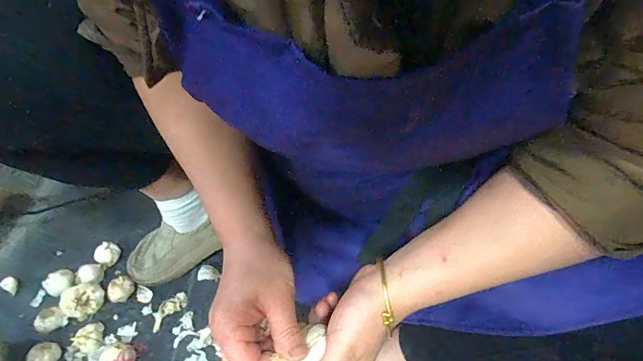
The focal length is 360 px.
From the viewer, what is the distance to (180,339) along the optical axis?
614 millimetres

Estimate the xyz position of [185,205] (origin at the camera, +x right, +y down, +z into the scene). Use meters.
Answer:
(-0.221, 0.040, 0.590)

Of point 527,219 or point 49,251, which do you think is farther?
point 49,251

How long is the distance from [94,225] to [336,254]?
0.563m

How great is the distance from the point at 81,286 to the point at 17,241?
218mm

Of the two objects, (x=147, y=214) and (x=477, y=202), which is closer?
(x=477, y=202)

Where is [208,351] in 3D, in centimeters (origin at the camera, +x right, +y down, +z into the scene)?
(-18.6, 28.2, 59.8)

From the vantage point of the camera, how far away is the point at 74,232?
0.732 meters

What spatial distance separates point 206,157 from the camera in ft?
1.054

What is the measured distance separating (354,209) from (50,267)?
624 millimetres

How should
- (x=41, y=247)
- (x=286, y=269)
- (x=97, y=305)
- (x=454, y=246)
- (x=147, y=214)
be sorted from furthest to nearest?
(x=147, y=214) → (x=41, y=247) → (x=97, y=305) → (x=286, y=269) → (x=454, y=246)

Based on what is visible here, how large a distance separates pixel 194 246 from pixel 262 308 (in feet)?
1.301

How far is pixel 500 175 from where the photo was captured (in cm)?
27.6

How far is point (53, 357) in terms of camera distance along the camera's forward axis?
0.571 metres

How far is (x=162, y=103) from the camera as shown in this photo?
306 mm

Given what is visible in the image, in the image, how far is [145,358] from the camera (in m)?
0.583

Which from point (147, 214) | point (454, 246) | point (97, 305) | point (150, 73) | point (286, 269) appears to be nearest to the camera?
point (150, 73)

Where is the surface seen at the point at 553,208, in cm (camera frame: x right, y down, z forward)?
(16.0, 1.9, 24.8)

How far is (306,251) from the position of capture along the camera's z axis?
0.486m

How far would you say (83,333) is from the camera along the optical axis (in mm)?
590

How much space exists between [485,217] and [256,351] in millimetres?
204

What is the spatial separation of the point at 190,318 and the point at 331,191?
388 millimetres

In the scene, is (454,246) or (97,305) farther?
(97,305)
